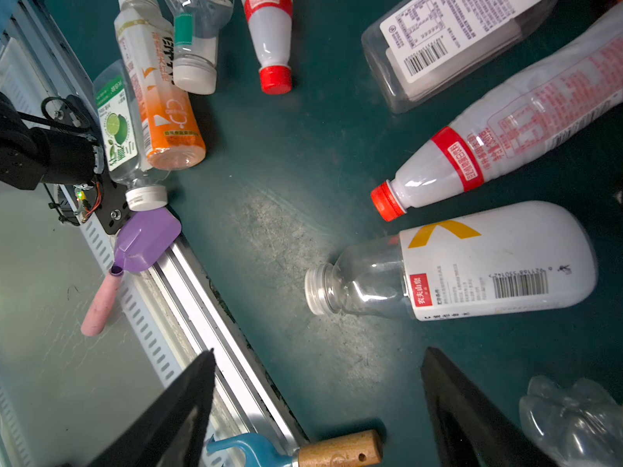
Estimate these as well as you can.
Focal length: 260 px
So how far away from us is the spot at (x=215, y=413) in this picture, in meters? Depth: 0.320 m.
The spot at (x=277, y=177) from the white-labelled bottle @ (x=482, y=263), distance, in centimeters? I get 19.7 cm.
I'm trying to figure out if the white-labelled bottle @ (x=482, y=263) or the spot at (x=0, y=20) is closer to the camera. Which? It looks like the white-labelled bottle @ (x=482, y=263) is nearer.
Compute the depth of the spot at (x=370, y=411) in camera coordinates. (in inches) The depth is 10.4 in.
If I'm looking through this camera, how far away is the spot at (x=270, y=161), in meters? About 0.279 m.
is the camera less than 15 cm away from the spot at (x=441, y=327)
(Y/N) N
